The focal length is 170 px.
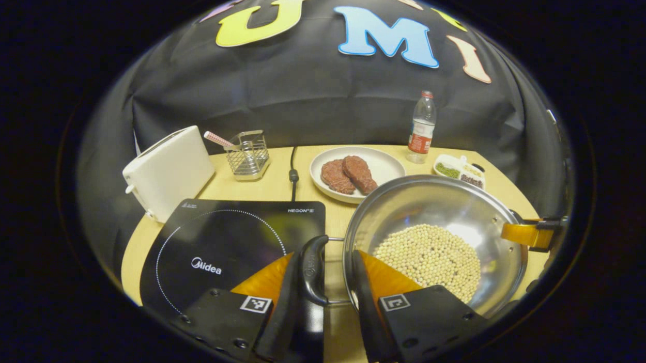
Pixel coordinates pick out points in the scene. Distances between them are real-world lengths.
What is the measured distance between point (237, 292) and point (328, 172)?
1.019 ft

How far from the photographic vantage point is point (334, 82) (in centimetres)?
41.5

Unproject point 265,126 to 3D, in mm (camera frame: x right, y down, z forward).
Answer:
(-185, -203, 488)

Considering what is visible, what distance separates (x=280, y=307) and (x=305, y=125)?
51.6 centimetres

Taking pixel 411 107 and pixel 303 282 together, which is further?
pixel 411 107

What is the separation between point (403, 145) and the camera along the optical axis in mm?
536

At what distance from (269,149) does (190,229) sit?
0.406 meters

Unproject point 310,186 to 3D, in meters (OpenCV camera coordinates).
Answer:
(-0.027, 0.011, 0.350)

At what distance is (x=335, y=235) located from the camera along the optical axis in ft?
0.808

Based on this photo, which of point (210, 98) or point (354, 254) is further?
point (210, 98)

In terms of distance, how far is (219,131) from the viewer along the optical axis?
475 mm

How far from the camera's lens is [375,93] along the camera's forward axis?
0.432 metres

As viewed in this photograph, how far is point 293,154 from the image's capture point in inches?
18.38

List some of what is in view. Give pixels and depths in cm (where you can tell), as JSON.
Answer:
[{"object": "steel pot", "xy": [438, 220], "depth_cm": 22.2}, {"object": "white toaster", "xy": [168, 169]}, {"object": "black induction cooktop", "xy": [224, 244], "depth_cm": 16.0}]

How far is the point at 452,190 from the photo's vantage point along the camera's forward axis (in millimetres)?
215

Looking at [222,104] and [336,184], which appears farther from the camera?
[222,104]

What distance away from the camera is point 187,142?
282 millimetres

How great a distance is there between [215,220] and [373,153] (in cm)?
39.0
